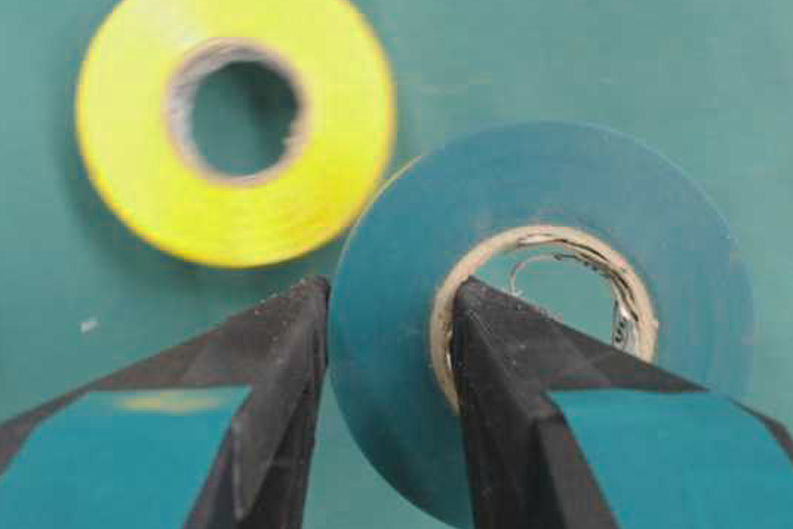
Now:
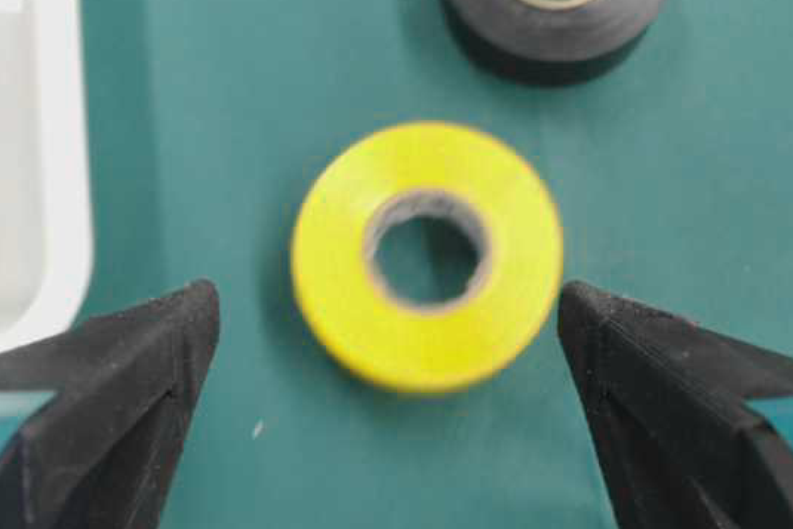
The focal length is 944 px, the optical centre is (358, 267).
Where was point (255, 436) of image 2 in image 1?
[85, 330]
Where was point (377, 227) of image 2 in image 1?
[180, 85]
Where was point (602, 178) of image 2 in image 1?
[440, 2]
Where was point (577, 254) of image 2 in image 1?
[415, 93]
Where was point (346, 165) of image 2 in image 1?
[138, 19]
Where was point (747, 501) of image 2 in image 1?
on the gripper
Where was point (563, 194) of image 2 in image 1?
[397, 25]
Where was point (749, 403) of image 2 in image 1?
on the gripper
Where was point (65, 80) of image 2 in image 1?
out of view
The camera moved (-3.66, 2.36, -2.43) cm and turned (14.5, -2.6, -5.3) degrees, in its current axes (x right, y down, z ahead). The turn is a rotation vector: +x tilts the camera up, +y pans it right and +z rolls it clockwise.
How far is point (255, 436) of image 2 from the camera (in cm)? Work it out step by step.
In image 1: (85, 330)
Lens distortion: small
Corrected for the turn = (85, 330) rotated by (-14.5, 2.6, 5.3) degrees = (103, 552)
Disparity in x = 103 - 255 = -152 px
Pixels from centre = 103 - 358 = -255 px
Depth = (focal length * move right - pixels from centre * move ahead) / disparity = (944 * (-3.66) - (-255) * (-2.43)) / (-152) = (-3455.04 - 619.65) / (-152) = -4074.69 / (-152) = 26.8 cm
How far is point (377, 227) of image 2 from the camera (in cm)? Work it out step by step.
In image 1: (180, 85)
Lens distortion: small
Corrected for the turn = (180, 85) rotated by (-14.5, 2.6, 5.3) degrees = (233, 313)
Disparity in x = 233 - 377 = -144 px
Pixels from centre = 233 - 358 = -125 px
Depth = (focal length * move right - pixels from centre * move ahead) / disparity = (944 * (-3.66) - (-125) * (-2.43)) / (-144) = (-3455.04 - 303.75) / (-144) = -3758.79 / (-144) = 26.1 cm
